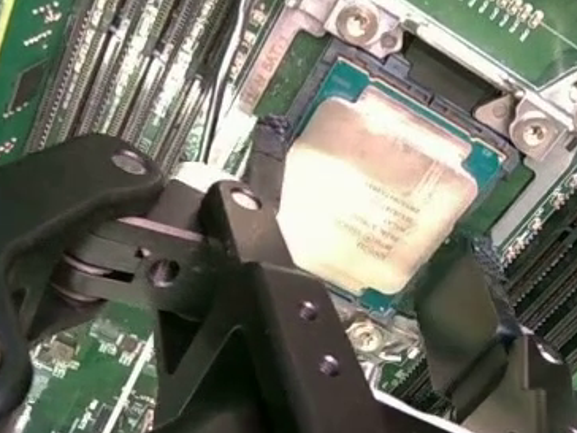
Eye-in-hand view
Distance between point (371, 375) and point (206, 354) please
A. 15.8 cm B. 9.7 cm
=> B
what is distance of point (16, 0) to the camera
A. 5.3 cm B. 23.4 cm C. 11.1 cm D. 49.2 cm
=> C
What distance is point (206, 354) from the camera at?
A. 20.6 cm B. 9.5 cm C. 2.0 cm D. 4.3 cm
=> B
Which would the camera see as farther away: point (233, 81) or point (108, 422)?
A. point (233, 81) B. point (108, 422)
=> B
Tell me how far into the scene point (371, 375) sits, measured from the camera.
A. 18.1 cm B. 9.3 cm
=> A
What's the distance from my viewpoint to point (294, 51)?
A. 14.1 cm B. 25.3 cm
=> A
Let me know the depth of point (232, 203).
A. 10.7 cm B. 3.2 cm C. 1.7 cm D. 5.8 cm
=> A
